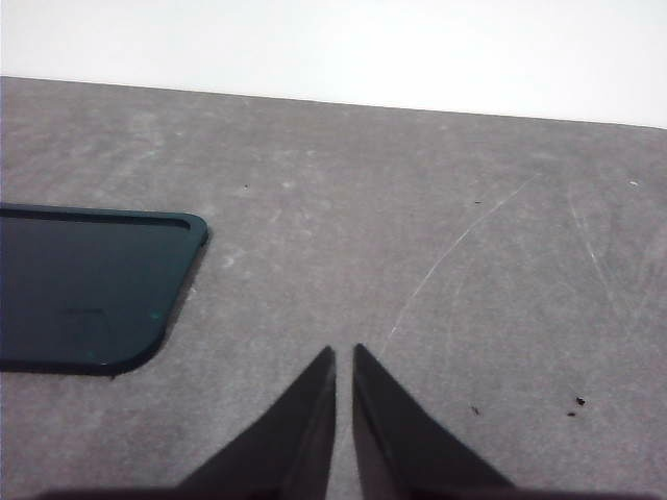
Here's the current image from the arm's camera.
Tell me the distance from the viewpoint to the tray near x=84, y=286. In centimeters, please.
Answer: Approx. 31 centimeters.
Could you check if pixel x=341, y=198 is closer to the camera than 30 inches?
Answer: Yep.
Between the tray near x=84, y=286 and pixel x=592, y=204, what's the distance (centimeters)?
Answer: Approx. 46 centimeters.
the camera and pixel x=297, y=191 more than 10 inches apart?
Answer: Yep.
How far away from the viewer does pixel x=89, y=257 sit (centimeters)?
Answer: Approx. 33 centimeters.
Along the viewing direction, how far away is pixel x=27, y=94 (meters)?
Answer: Approx. 0.62 meters.
